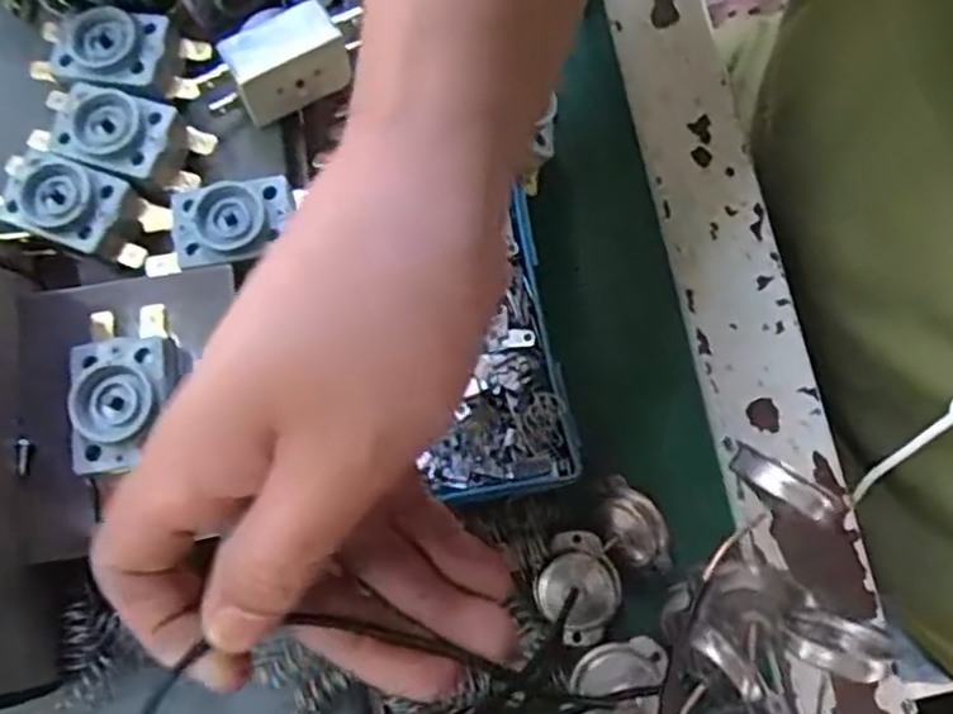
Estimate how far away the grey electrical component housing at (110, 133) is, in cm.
27.2
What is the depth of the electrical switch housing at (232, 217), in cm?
26.2
